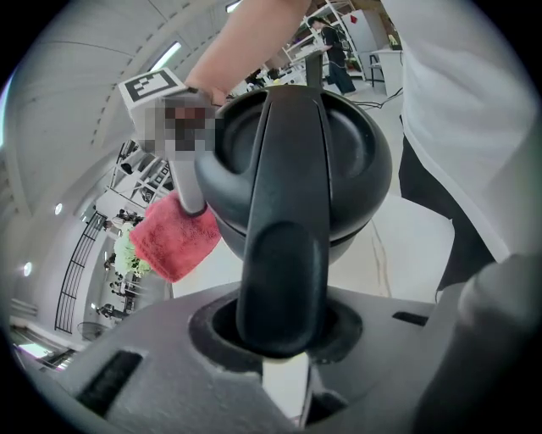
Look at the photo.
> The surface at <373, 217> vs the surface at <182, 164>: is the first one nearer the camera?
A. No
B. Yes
A
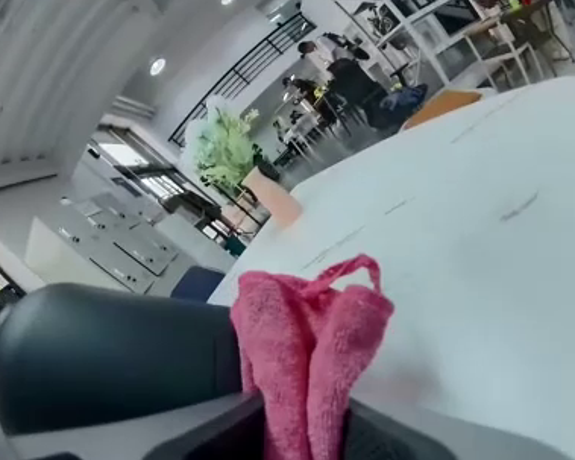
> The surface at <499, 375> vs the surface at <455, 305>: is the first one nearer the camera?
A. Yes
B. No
A
